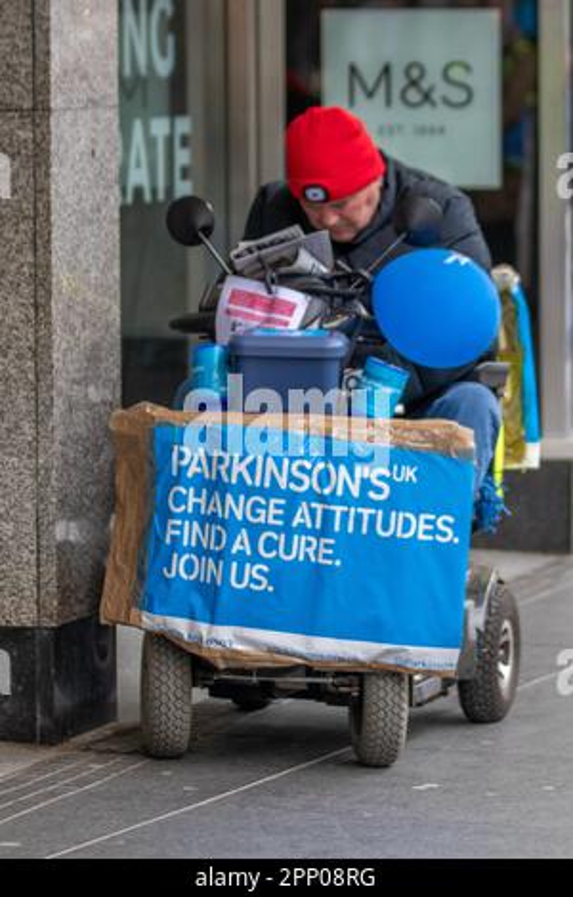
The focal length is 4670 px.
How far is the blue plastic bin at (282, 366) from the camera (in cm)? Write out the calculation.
Edge pixels: (228, 354), (349, 354)
Real span ~ 32.0 cm
Span in the image = 349 - 228 = 121 px
Depth = focal length * real span / span in the image = 4670 * 32.0 / 121 = 1235.0 cm
